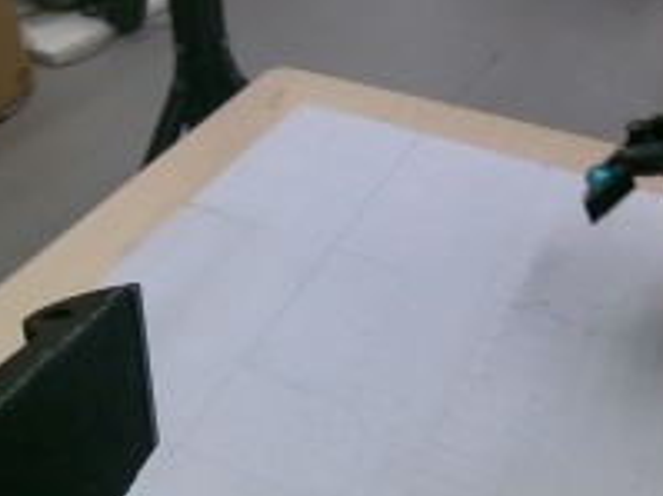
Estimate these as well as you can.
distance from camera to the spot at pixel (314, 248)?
Approx. 57 centimeters

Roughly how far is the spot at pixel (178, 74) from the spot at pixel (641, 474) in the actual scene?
Approx. 135 centimeters

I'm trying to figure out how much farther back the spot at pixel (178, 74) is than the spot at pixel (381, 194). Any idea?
Approx. 94 centimeters

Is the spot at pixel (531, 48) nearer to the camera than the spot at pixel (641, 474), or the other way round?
The spot at pixel (641, 474)

